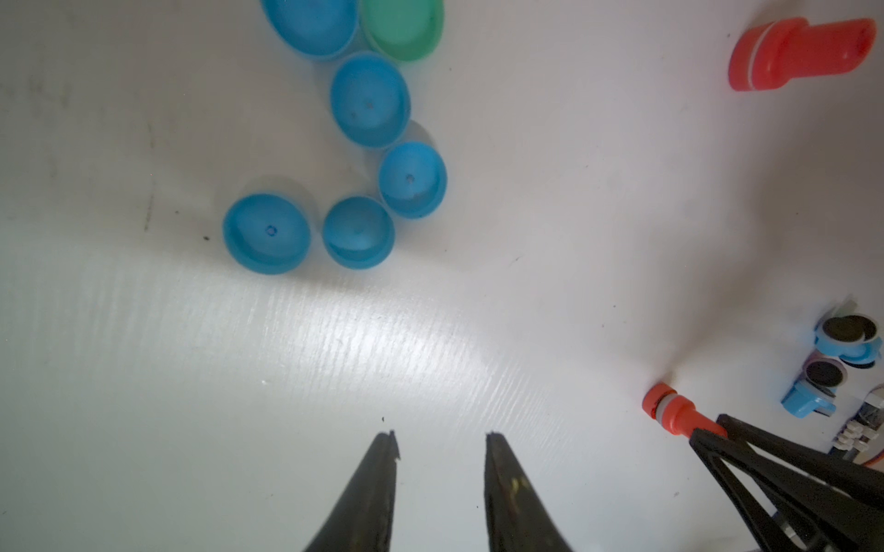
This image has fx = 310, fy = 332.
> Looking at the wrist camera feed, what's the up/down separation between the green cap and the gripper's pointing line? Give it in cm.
10.9 centimeters up
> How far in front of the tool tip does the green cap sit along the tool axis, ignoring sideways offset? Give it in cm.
6.0 centimeters
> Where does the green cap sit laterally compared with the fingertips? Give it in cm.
1.2 centimeters to the left
